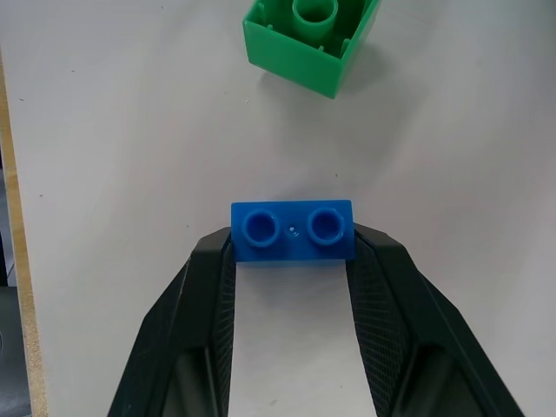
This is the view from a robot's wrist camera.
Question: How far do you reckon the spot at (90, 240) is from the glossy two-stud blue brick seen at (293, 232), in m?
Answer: 0.071

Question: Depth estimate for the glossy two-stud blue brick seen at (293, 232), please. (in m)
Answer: 0.091

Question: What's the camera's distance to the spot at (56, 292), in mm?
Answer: 112

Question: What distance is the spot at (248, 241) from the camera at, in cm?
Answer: 8.9

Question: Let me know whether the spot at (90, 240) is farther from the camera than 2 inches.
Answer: yes

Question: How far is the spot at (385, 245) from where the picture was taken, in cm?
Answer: 7.7

